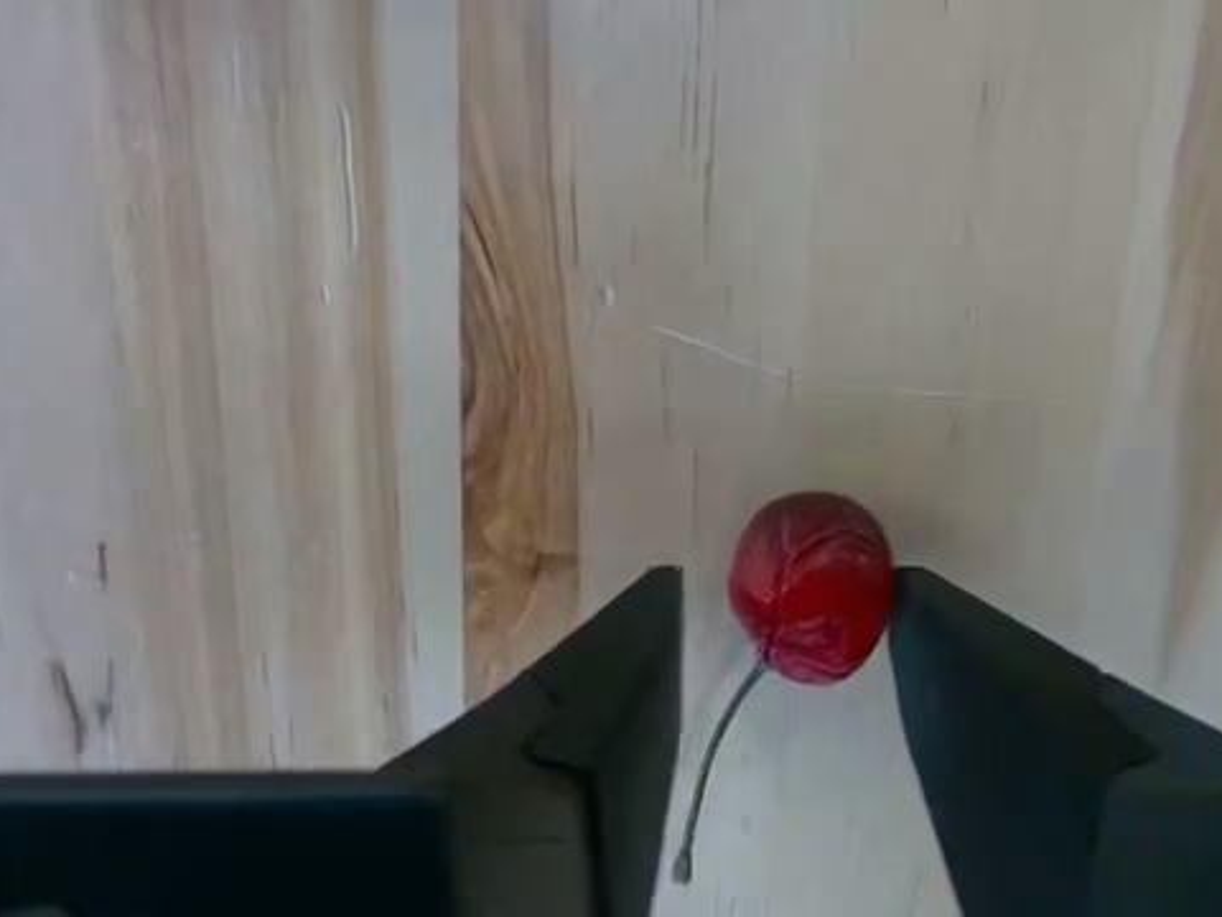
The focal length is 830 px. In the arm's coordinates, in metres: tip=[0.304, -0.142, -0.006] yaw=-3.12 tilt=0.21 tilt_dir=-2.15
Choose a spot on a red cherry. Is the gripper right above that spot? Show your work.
Red cherry: pixel (813, 584)
Where the gripper would land: (802, 608)
Gap right in the image: about 0.000 m
Gap up in the image: about 0.006 m
Image right, in the arm's axes = (cos(yaw), sin(yaw)) = (cos(-3.12), sin(-3.12)) = (-1.000, -0.022)
Image up, in the arm's axes = (-sin(yaw), cos(yaw)) = (0.022, -1.000)
Move = gap right * image right + gap up * image up = 0.000 * (-1.000, -0.022) + 0.006 * (0.022, -1.000) = (0.000, -0.006) m
New position = tip + move = (0.304, -0.142) + (0.000, -0.006) = (0.304, -0.148) m
Distance to move = sqrt(0.000^2 + (-0.006)^2) = 0.006 m
Lined up (within 0.02 m)? 0.006 < 0.02, so yes
